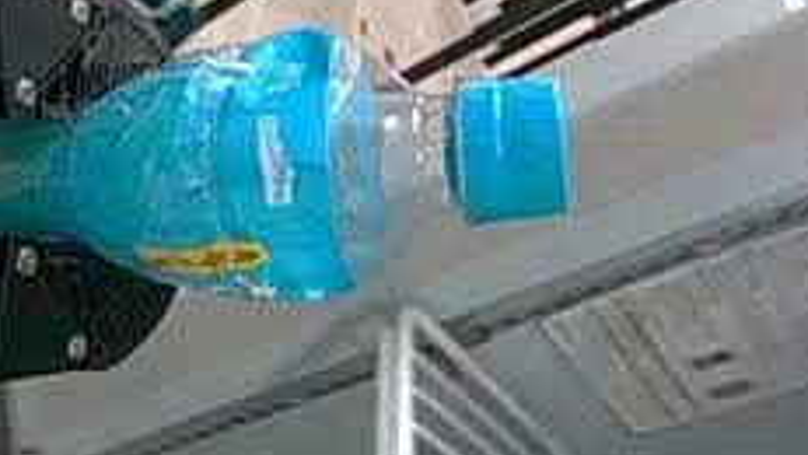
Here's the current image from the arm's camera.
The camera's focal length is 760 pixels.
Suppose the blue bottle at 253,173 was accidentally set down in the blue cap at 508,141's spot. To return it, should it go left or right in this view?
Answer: Left
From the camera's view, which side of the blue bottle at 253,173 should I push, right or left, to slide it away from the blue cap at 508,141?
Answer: Right
